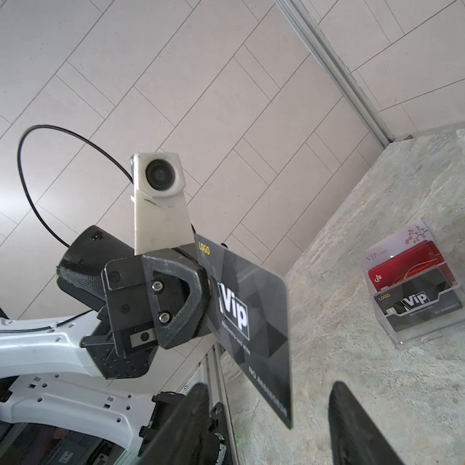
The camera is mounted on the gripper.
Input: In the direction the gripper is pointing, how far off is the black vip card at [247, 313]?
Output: Looks like 2.3 centimeters.
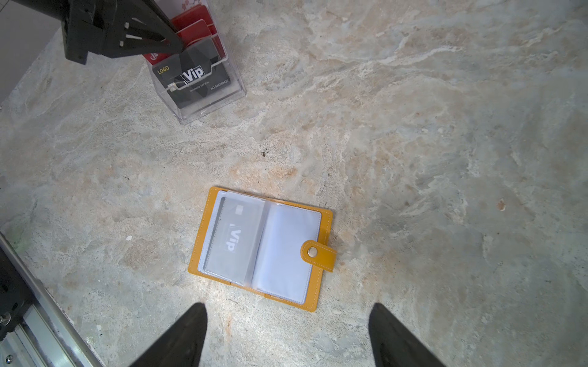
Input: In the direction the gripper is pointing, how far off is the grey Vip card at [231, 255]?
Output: Looks like 12.8 centimeters.
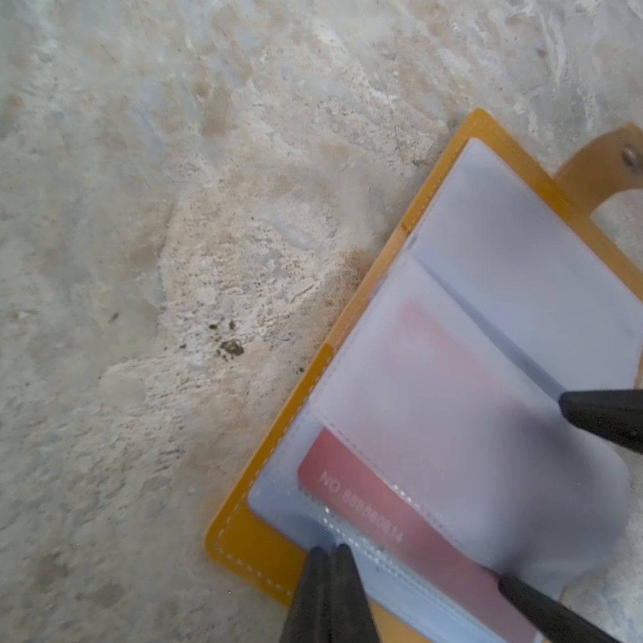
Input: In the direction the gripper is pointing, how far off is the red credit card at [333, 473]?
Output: Looks like 1.3 centimeters.
